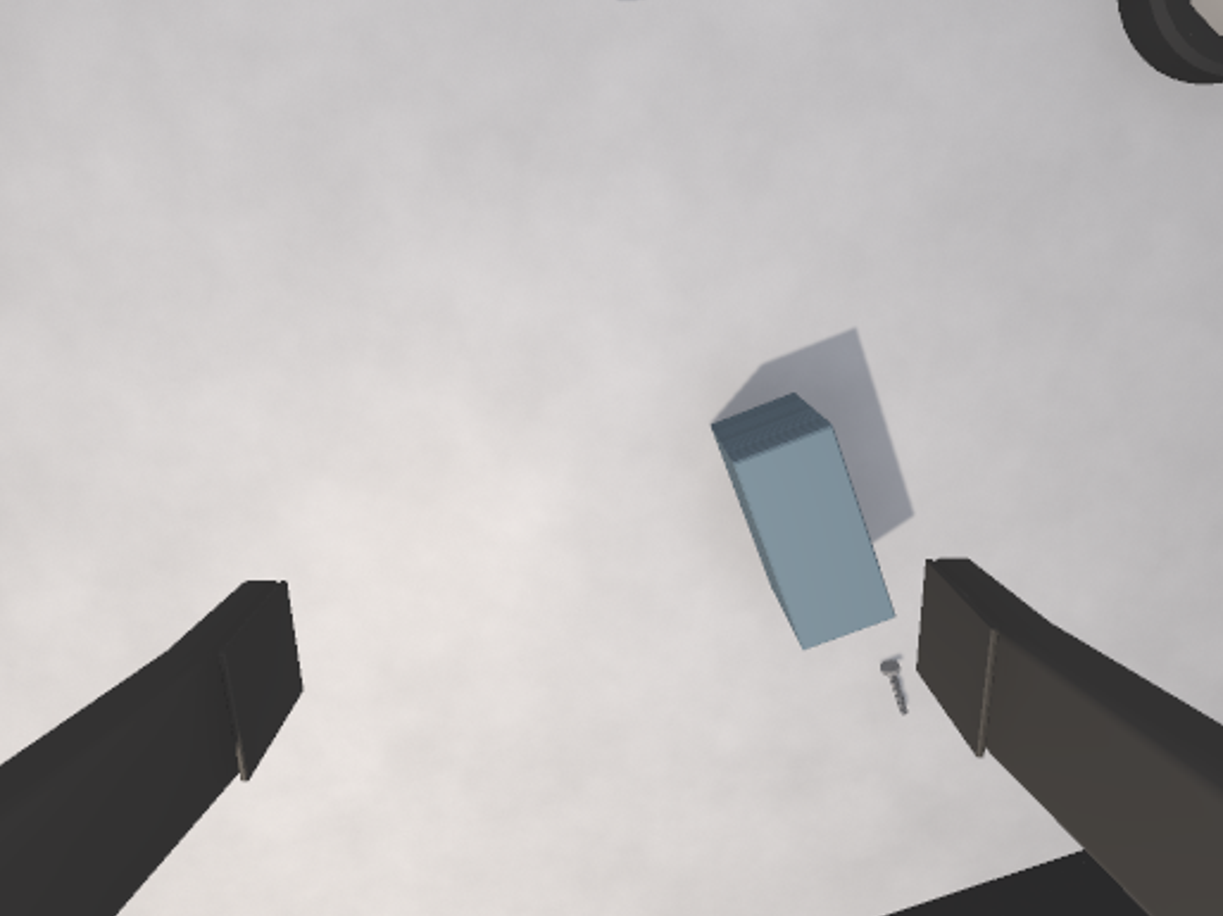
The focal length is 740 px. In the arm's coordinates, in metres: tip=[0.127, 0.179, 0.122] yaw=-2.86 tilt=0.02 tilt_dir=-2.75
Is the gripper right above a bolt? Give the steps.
Bolt: at (893, 672)
Spot straight below the gripper: (591, 364)
Offset right in the image ≈ 0.145 m
Offset up in the image ≈ -0.161 m
Image right, in the arm's axes = (cos(yaw), sin(yaw)) = (cos(-2.86), sin(-2.86)) = (-0.961, -0.278)
Image up, in the arm's axes = (-sin(yaw), cos(yaw)) = (0.278, -0.961)
Move = offset right · image right + offset up · image up = 0.145 · (-0.961, -0.278) + (-0.161) · (0.278, -0.961) = (-0.184, 0.114) m
New position = tip + move = (0.127, 0.179) + (-0.184, 0.114) = (-0.057, 0.293) m
Distance to move = √((-0.184)² + 0.114²) = 0.216 m
Lined up (within 0.02 m)? 0.216 ≥ 0.02, so no
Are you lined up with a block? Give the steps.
Block: at (805, 519)
Spot straight below the gripper: (591, 364)
Offset right in the image ≈ 0.083 m
Offset up in the image ≈ -0.055 m
Image right, in the arm's axes = (cos(yaw), sin(yaw)) = (cos(-2.86), sin(-2.86)) = (-0.961, -0.278)
Image up, in the arm's axes = (-sin(yaw), cos(yaw)) = (0.278, -0.961)
Move = offset right · image right + offset up · image up = 0.083 · (-0.961, -0.278) + (-0.055) · (0.278, -0.961) = (-0.095, 0.030) m
New position = tip + move = (0.127, 0.179) + (-0.095, 0.030) = (0.032, 0.209) m
Distance to move = √((-0.095)² + 0.030²) = 0.100 m
Lined up (within 0.02 m)? 0.100 ≥ 0.02, so no
